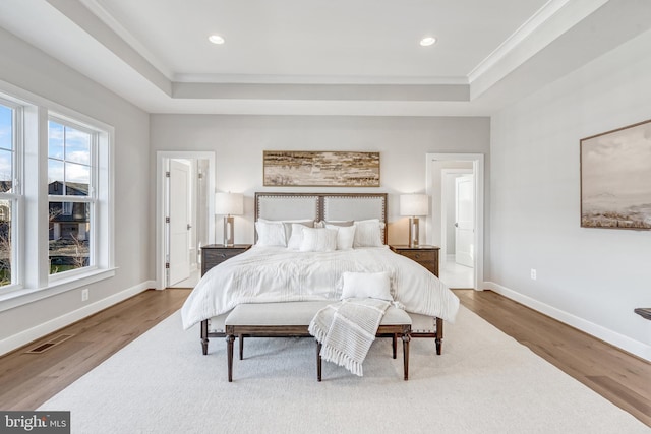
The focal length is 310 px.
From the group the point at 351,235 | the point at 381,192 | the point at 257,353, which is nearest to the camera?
the point at 257,353

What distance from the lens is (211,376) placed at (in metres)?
2.29

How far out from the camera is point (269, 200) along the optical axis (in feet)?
15.8

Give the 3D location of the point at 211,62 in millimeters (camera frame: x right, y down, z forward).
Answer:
(-1371, -1852, 3750)

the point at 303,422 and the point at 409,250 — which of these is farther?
the point at 409,250

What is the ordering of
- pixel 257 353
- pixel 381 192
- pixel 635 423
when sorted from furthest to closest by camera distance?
1. pixel 381 192
2. pixel 257 353
3. pixel 635 423

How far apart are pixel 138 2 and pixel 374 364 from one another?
3592mm

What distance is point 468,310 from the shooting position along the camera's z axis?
385 centimetres

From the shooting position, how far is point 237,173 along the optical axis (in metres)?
4.88

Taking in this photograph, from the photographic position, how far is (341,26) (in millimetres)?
2973

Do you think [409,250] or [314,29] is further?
[409,250]

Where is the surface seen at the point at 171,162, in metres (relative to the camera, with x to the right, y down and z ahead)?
(-2.45, -0.87, 4.97)

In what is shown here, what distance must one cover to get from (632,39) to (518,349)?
2.87 m

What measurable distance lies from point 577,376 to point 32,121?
16.5 ft

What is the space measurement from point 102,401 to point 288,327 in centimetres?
123

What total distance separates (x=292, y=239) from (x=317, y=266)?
4.59 ft

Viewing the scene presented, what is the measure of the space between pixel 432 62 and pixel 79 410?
4.45 m

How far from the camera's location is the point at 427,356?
2611mm

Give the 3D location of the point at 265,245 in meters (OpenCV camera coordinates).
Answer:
(-0.81, 0.39, 4.27)

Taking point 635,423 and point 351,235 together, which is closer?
point 635,423

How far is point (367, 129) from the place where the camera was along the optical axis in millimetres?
4871

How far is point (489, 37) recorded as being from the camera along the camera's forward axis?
318cm

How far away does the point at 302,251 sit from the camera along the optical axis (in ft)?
12.3
